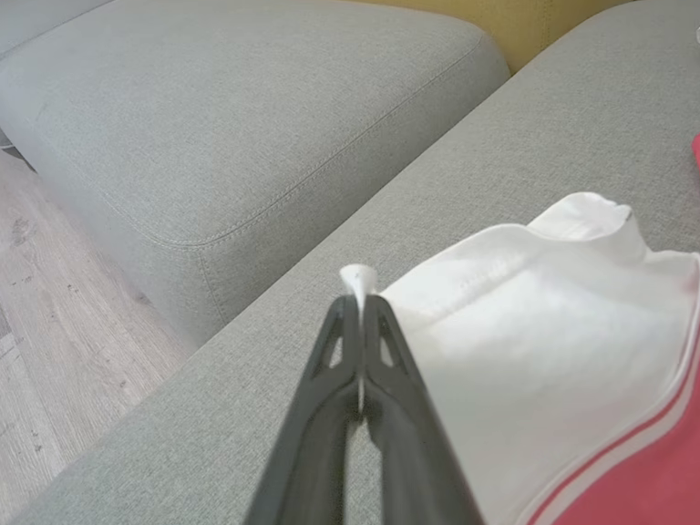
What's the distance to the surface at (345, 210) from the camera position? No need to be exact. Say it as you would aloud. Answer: Forty-nine centimetres
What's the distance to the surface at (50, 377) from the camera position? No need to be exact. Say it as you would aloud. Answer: Eighty-one centimetres
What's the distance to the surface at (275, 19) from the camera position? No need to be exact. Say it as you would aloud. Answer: Seventy-two centimetres
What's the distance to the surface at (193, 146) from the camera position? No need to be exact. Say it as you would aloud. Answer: Fifty-one centimetres
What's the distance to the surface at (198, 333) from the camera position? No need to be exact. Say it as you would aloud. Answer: Forty-nine centimetres
